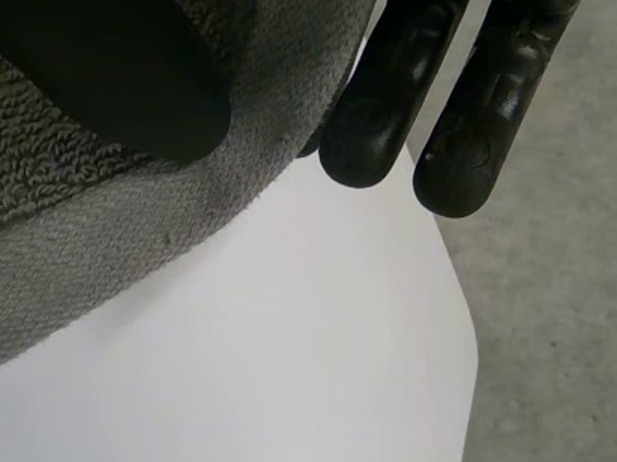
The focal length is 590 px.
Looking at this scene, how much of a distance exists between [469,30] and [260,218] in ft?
1.081

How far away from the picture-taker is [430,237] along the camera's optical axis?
0.549 metres

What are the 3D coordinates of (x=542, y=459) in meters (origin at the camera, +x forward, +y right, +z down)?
(0.655, 0.248, 0.243)

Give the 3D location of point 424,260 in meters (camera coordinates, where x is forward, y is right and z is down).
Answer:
(0.513, 0.098, 0.024)

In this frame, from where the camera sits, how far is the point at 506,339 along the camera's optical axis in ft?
2.023

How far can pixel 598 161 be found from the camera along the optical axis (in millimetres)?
524

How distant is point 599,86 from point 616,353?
10.07 inches

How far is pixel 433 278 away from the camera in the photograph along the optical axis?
52.4cm

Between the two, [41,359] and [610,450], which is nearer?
[41,359]

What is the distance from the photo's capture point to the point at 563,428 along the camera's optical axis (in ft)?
2.075

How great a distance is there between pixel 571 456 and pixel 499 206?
0.284m

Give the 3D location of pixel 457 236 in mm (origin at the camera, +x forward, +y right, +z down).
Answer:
(593, 145, 5)

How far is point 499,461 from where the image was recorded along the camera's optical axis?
26.57 inches

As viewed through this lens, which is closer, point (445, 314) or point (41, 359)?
point (41, 359)

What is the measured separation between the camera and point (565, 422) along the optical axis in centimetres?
62.9

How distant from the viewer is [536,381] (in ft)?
2.046

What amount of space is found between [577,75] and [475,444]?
1.336 ft

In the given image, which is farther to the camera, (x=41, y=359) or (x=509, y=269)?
(x=509, y=269)

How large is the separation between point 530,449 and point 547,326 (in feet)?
0.497

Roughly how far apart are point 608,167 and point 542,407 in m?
0.261

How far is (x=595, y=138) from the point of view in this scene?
518mm
